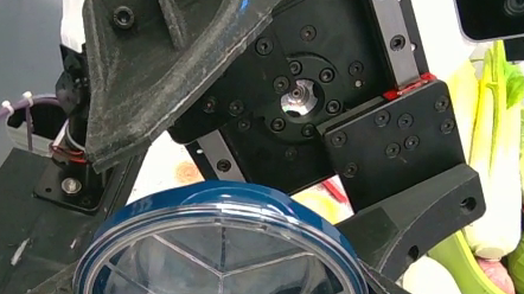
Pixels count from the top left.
depth at the lid seen at (221, 288): 4.3 inches
